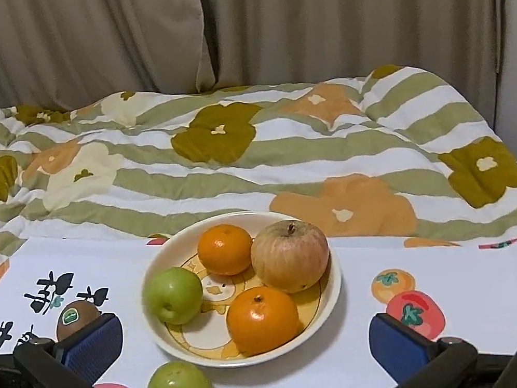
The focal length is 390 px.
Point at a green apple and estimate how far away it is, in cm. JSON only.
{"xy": [173, 296], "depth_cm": 34.7}
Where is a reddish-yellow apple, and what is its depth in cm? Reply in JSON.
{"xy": [289, 255], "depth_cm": 34.0}
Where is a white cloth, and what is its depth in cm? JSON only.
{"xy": [470, 291], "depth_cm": 34.4}
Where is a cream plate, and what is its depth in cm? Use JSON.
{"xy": [332, 293], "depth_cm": 33.7}
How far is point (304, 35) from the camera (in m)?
1.24
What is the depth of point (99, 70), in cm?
139.8
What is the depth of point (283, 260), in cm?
34.2
